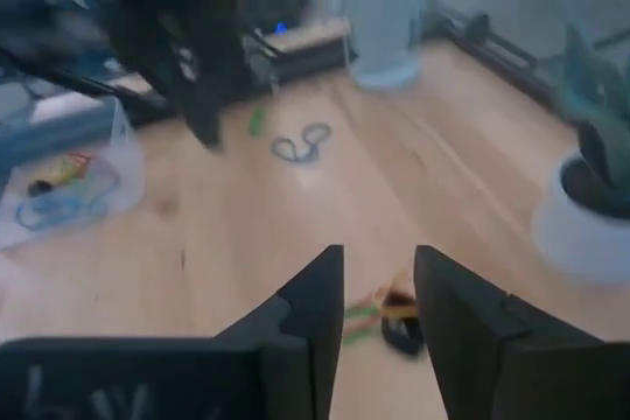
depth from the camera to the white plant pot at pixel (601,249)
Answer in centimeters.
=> Around 29.8 centimetres.
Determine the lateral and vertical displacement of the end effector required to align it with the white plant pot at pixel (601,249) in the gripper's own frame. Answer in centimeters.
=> Right 19.5 centimetres; down 7.9 centimetres.
